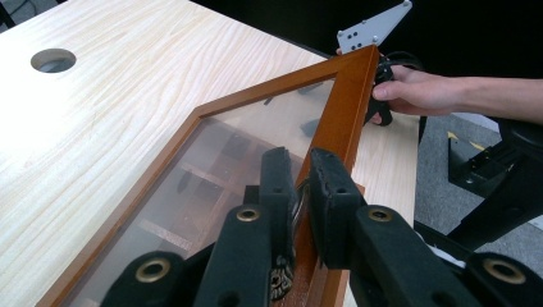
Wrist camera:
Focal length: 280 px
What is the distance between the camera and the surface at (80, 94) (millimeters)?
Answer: 349 millimeters.
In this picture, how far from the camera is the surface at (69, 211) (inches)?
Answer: 10.7 inches.
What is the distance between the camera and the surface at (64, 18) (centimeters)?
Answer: 41.6 centimeters.
